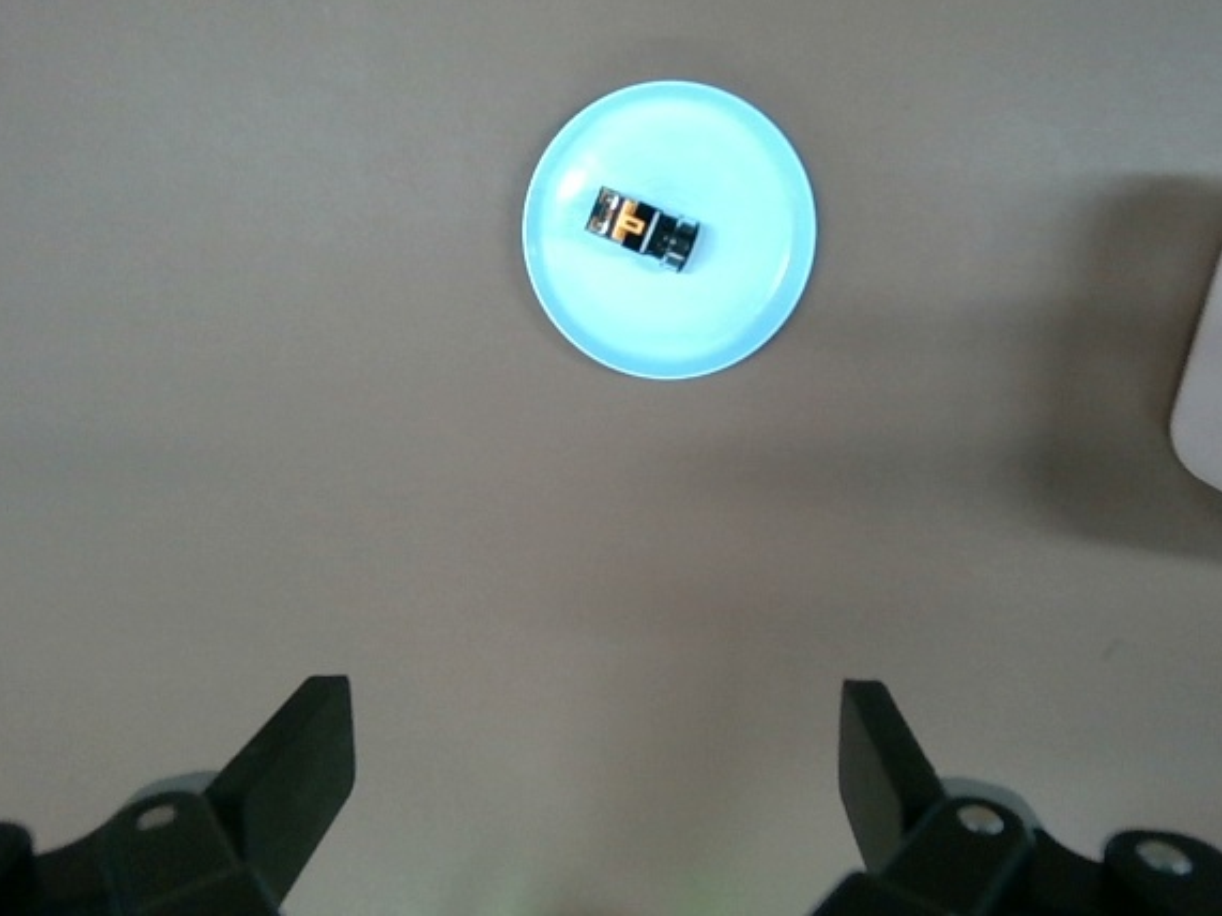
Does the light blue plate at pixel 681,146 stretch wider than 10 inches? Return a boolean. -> false
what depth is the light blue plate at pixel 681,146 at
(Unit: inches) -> 20.7
